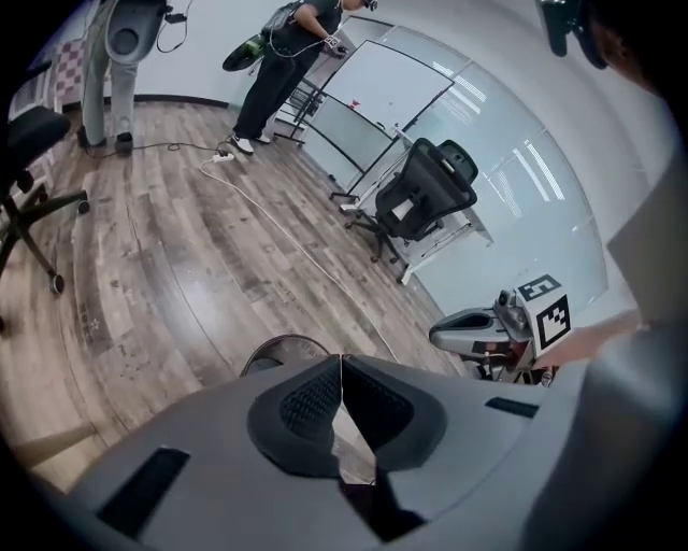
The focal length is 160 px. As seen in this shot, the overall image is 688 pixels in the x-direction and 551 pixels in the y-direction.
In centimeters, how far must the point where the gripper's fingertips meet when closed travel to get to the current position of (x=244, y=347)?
54.3

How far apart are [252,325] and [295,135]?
9.655 feet

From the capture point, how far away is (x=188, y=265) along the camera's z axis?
49.0cm

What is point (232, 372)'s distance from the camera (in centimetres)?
41.7

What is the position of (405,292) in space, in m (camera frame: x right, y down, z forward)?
(0.638, 0.171, 1.496)

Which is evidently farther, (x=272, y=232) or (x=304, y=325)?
(x=272, y=232)

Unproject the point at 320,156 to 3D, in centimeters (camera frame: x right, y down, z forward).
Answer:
(-27.6, -172.2, 204.7)

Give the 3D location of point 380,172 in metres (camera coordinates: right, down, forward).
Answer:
(0.439, -1.115, 1.572)

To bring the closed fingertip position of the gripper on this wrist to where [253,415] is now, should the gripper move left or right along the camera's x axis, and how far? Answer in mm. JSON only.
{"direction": "left", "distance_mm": 38}

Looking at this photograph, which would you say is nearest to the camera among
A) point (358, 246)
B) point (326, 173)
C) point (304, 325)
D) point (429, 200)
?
point (304, 325)

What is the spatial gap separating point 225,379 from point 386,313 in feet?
3.27

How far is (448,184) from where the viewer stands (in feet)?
2.61

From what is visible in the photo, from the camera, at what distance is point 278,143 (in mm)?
1743

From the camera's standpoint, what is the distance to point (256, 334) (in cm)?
53.8

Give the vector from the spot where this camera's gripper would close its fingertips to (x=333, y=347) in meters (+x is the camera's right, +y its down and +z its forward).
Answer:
(-0.036, 0.282, 0.601)

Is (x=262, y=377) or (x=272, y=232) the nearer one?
(x=262, y=377)

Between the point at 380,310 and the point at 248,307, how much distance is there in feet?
2.69

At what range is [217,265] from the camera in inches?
22.52

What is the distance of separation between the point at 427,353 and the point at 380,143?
212.3cm

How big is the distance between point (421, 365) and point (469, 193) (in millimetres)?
1199

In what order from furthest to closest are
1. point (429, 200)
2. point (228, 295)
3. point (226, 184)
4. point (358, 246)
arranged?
point (358, 246), point (429, 200), point (226, 184), point (228, 295)

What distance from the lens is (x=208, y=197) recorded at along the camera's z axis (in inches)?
27.33

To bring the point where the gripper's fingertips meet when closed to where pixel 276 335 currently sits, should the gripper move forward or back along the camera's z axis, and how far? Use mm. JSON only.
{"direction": "forward", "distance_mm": 475}

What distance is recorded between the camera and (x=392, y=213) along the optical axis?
117.2 centimetres

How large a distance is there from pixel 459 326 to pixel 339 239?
1133mm

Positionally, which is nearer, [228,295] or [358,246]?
[228,295]

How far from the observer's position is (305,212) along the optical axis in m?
1.19
